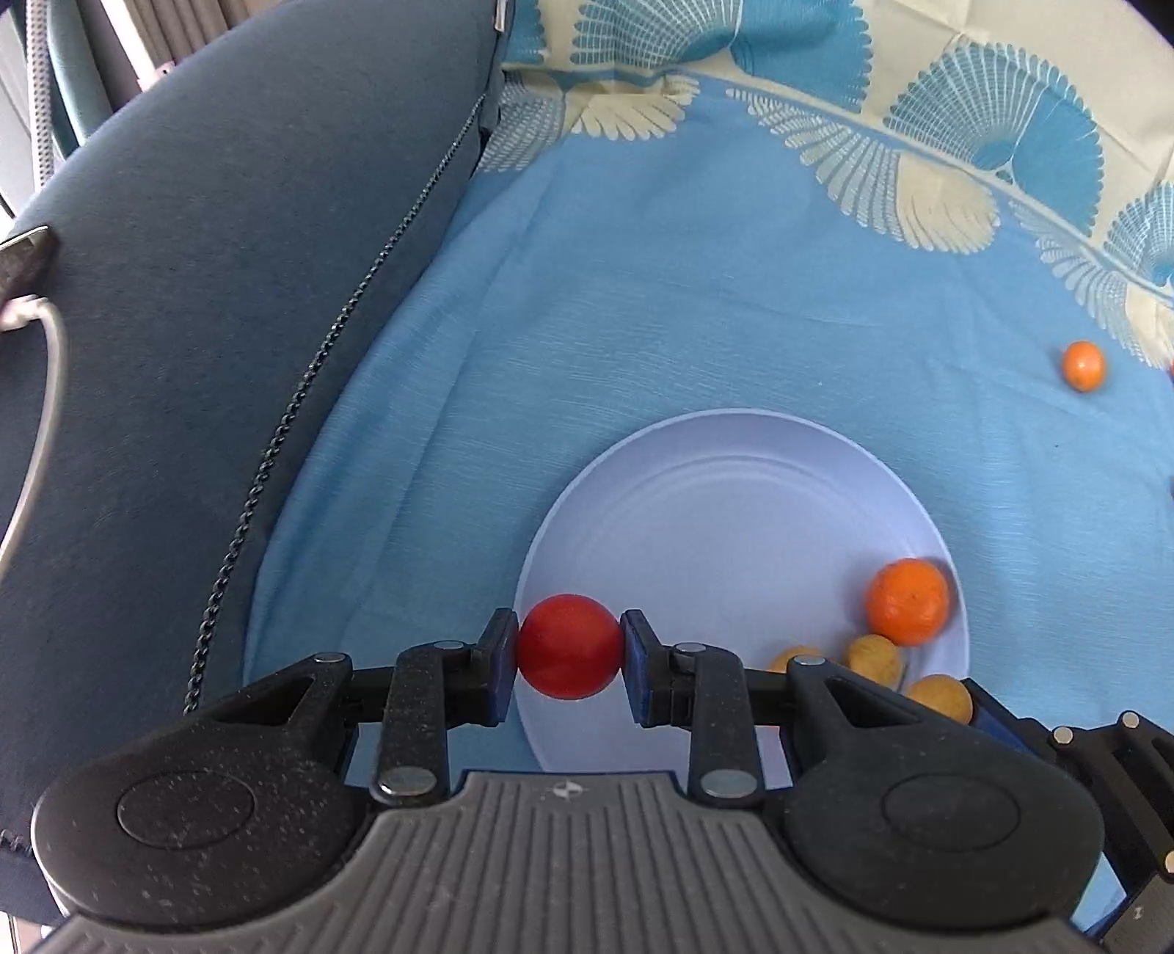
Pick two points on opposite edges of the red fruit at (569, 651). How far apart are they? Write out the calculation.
Actual size: about 2.7 cm
Edges: (569, 594), (569, 700)
Size in pixels = 700 - 594 = 106 px
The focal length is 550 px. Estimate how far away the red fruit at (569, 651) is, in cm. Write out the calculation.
Depth = focal length * actual size / size in pixels = 550 * 2.7 / 106 = 14.0 cm
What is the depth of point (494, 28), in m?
0.32
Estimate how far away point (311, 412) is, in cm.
23.8
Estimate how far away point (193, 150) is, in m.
0.15
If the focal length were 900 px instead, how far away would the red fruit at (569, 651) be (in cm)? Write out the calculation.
Depth = focal length * actual size / size in pixels = 900 * 2.7 / 106 = 22.9 cm
